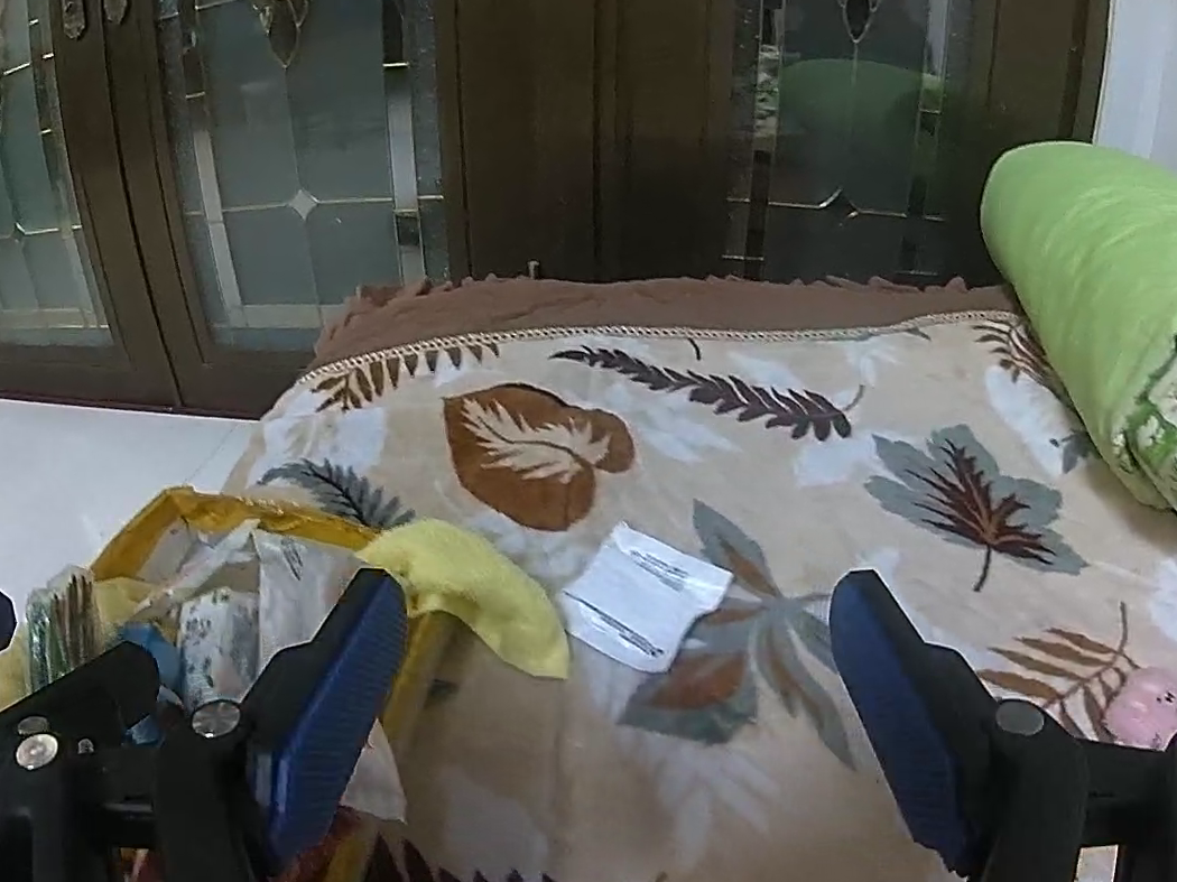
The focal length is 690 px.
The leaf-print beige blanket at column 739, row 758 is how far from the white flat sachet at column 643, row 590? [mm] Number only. 100
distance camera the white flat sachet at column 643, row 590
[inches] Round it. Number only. 13
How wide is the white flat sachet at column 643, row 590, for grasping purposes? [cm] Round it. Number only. 6
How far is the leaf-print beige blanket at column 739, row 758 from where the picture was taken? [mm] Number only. 265
